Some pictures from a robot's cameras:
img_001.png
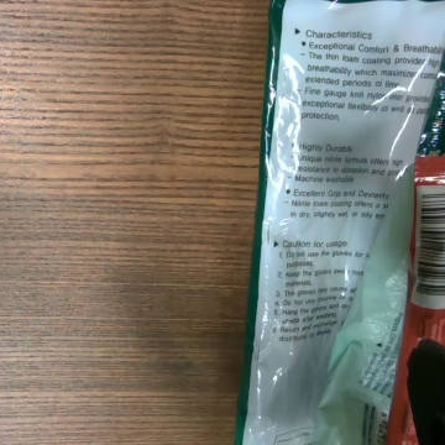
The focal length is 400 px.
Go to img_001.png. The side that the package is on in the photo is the right.
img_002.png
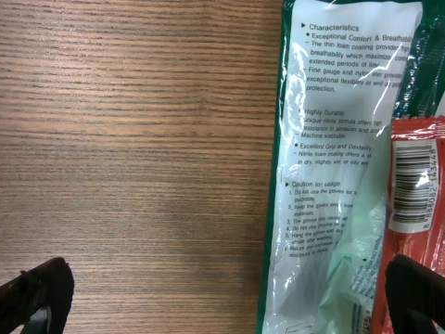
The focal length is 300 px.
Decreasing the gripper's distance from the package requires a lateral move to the right.
